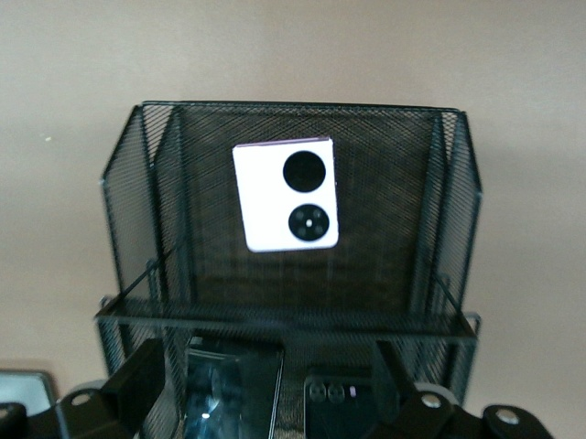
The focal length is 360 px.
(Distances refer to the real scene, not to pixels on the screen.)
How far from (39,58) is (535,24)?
444 millimetres

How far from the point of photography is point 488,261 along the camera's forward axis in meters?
0.362

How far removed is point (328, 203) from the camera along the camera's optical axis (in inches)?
10.60

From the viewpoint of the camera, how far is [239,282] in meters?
0.386

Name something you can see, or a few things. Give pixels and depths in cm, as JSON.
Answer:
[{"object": "slab phone", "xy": [230, 389], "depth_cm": 26.2}]

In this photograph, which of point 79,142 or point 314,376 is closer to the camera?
point 314,376

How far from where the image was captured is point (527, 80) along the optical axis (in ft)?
1.008

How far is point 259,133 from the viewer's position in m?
0.334

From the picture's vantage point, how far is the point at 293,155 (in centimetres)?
26.0

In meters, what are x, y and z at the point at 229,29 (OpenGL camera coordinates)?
(-0.058, 0.170, -0.312)

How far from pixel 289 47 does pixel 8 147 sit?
30.5 centimetres

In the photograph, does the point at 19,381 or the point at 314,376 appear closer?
the point at 314,376

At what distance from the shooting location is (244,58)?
1.044 feet

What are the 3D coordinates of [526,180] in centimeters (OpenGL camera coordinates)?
(22.0, 3.8, -33.4)

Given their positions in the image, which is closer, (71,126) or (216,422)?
(216,422)

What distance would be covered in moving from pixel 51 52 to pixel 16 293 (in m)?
0.279

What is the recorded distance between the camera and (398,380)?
11.8 centimetres
